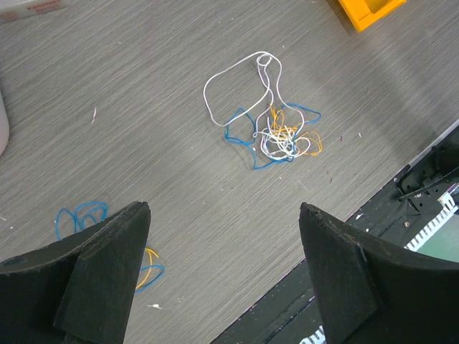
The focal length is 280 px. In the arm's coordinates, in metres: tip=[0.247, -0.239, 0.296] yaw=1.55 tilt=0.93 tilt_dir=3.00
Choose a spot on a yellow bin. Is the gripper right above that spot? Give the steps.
Yellow bin: pixel (363, 12)
Spot straight below the gripper: (196, 194)
Error right in the image ≈ 0.254 m
Error up in the image ≈ 0.279 m
Image right, in the arm's axes = (cos(yaw), sin(yaw)) = (cos(1.55), sin(1.55)) = (0.021, 1.000)
Image up, in the arm's axes = (-sin(yaw), cos(yaw)) = (-1.000, 0.021)
Move = error right × image right + error up × image up = 0.254 × (0.021, 1.000) + 0.279 × (-1.000, 0.021) = (-0.274, 0.260) m
Goal = tip + move = (0.247, -0.239) + (-0.274, 0.260) = (-0.027, 0.021) m
Distance to move = √((-0.274)² + 0.260²) = 0.378 m
Lined up (within 0.02 m)? 0.378 ≥ 0.02, so no
